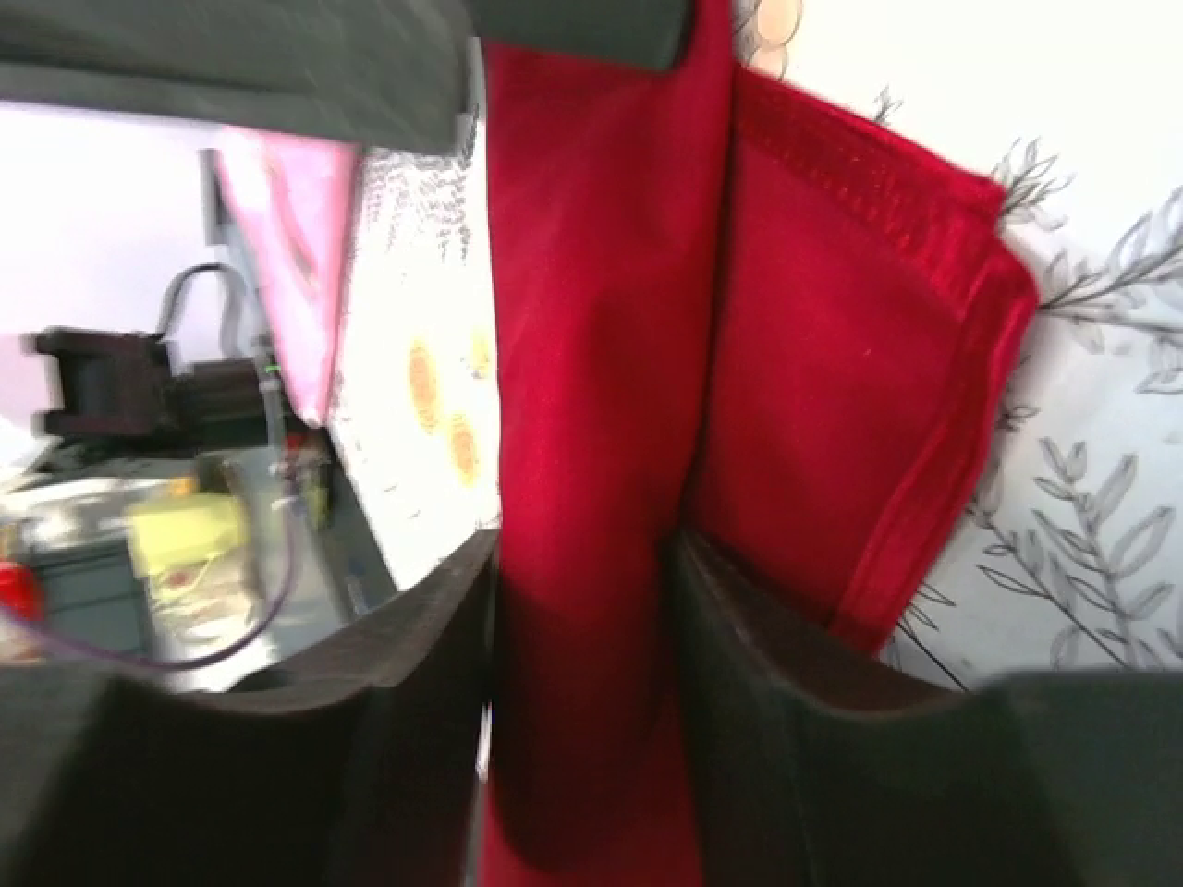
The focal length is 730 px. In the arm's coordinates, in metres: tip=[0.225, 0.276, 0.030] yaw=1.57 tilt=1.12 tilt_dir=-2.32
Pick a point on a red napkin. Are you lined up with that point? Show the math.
Red napkin: pixel (749, 281)
Going straight down, the gripper lands at: (635, 534)
Gap right in the picture ~ 0.027 m
Gap up in the picture ~ 0.052 m
Picture right, in the arm's axes = (cos(yaw), sin(yaw)) = (cos(1.57), sin(1.57)) = (0.001, 1.000)
Picture up, in the arm's axes = (-sin(yaw), cos(yaw)) = (-1.000, 0.001)
Move = gap right * picture right + gap up * picture up = 0.027 * (0.001, 1.000) + 0.052 * (-1.000, 0.001) = (-0.052, 0.027) m
Goal = tip + move = (0.225, 0.276) + (-0.052, 0.027) = (0.173, 0.303) m
Length of the move = sqrt((-0.052)**2 + 0.027**2) = 0.059 m
Lined up (within 0.02 m)? 0.059 >= 0.02, so no
